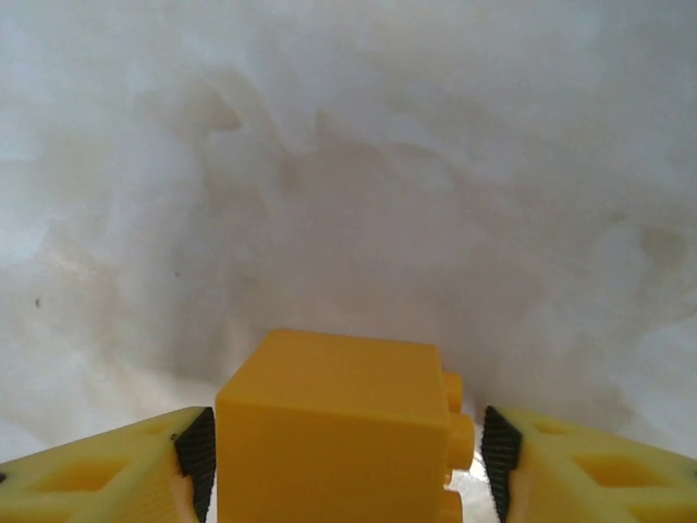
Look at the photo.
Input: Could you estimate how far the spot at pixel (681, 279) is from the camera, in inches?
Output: 3.4
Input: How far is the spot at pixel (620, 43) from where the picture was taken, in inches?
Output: 3.1
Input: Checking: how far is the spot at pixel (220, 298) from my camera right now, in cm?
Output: 10.0
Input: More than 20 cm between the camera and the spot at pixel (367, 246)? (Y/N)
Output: N
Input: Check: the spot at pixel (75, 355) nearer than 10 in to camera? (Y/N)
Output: Y
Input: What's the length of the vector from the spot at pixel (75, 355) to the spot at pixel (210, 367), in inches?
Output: 1.4
